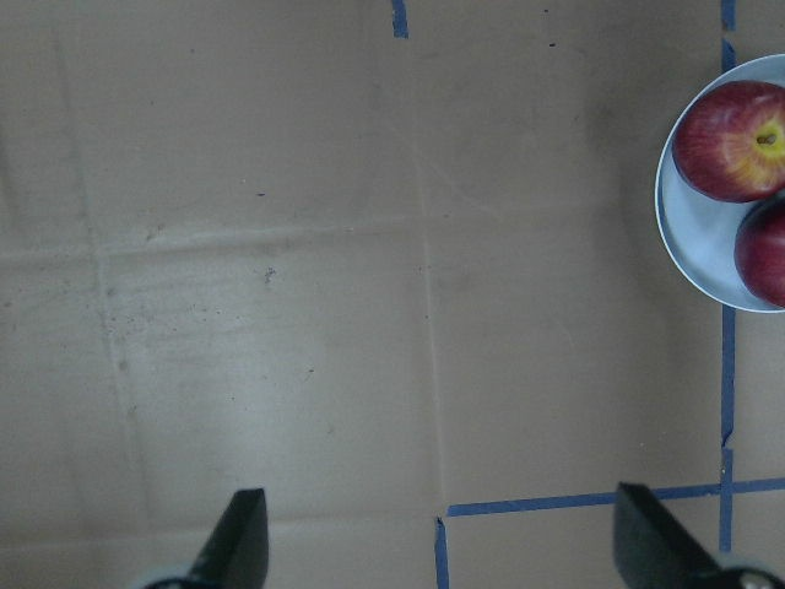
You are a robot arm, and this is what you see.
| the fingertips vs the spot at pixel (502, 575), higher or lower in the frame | higher |
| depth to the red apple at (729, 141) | 356 millimetres |
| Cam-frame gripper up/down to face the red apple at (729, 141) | up |
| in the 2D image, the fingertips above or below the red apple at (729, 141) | below |
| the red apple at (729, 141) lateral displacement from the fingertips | 197 millimetres to the right |
